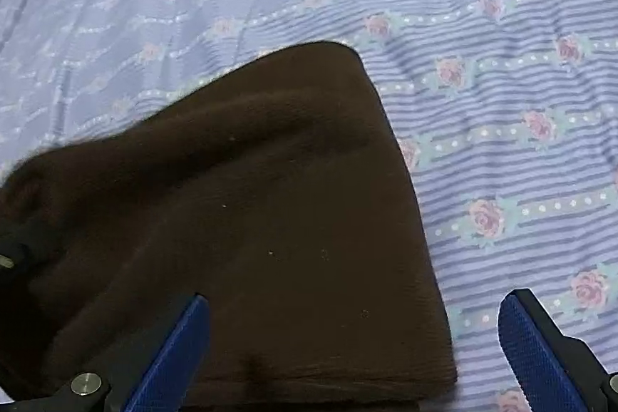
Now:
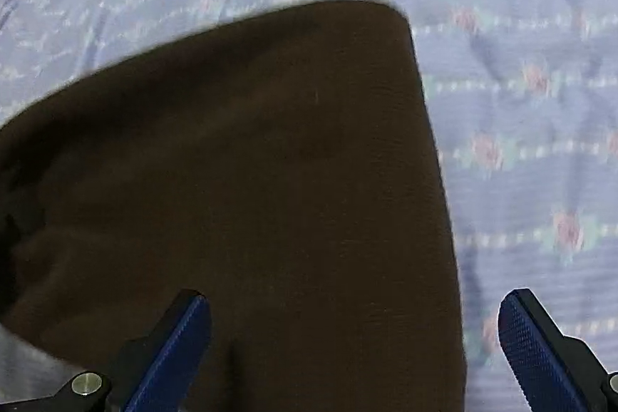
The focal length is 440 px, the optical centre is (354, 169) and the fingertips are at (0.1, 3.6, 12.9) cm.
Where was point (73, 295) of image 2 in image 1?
[85, 332]
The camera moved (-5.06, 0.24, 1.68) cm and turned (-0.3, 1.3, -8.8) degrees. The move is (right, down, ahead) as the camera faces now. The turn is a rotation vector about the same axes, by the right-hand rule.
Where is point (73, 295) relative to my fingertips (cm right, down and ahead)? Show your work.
Match in image 1: (85, 332)
Lens distortion: too large to triangulate
Depth ≈ 19.1 cm
Right of the camera ≈ -14.9 cm
Down from the camera ≈ 6.7 cm
Offset = (right, down, depth) − fingertips = (-14.9, 6.7, 19.1) − (0.1, 3.6, 12.9) = (-15.0, 3.1, 6.2) cm
Is that point where the fingertips would close? no
